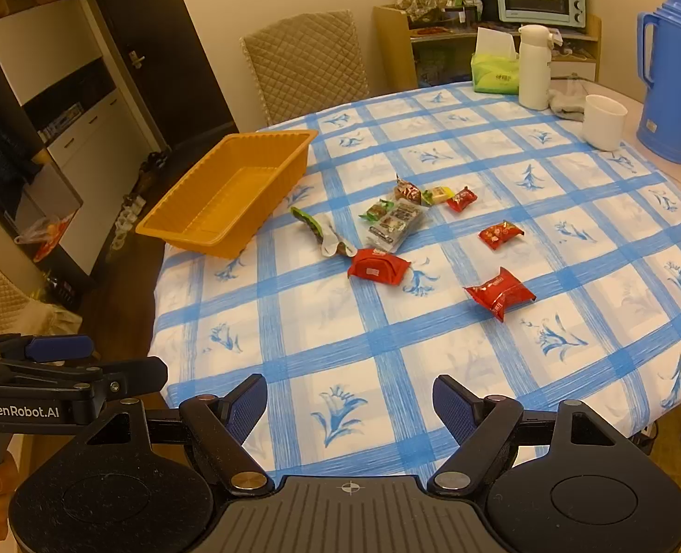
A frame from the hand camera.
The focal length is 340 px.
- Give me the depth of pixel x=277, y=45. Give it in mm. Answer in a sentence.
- From the lens, pixel x=277, y=45 is about 1087 millimetres away.
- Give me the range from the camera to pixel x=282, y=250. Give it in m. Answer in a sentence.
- Pixel x=282, y=250 has a depth from the camera of 0.463 metres.
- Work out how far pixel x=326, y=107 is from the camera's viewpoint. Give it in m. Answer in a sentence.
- The range from the camera to pixel x=326, y=107 is 1.288 metres.
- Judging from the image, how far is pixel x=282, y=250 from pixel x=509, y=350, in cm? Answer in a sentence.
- distance from pixel x=282, y=250 to pixel x=509, y=350 is roughly 30.8 centimetres
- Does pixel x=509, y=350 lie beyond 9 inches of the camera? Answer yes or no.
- yes
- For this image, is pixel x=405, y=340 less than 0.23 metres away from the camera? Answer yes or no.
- no
